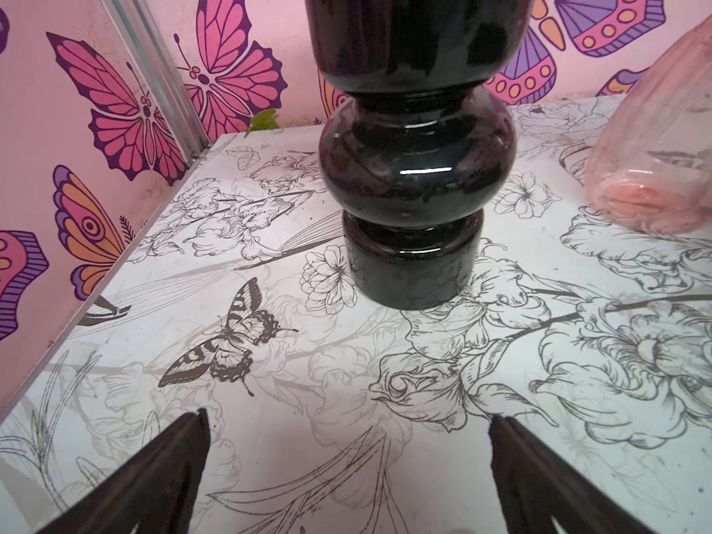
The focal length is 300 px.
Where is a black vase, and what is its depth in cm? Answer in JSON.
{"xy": [418, 141], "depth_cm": 13.4}
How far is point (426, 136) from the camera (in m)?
0.13
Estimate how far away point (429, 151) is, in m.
0.13
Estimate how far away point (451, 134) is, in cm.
13.4
